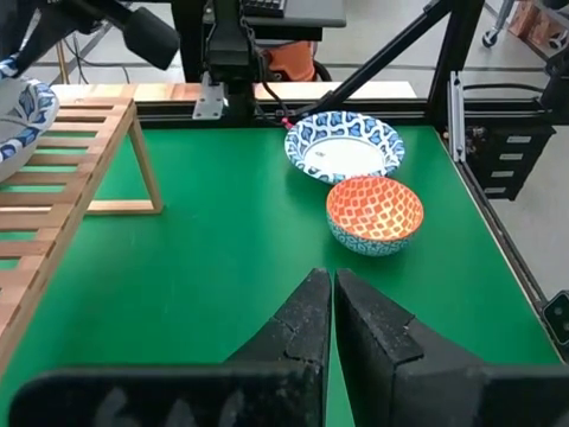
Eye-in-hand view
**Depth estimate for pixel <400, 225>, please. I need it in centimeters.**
49.4cm.

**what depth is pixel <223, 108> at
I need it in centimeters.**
71.3cm.

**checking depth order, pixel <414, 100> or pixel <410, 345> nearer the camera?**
Pixel <410, 345>.

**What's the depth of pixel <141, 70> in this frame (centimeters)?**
278.2cm.

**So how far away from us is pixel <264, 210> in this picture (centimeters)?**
55.1cm.

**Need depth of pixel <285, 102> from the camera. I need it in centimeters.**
74.0cm.

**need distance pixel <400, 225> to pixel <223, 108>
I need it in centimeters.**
40.0cm.

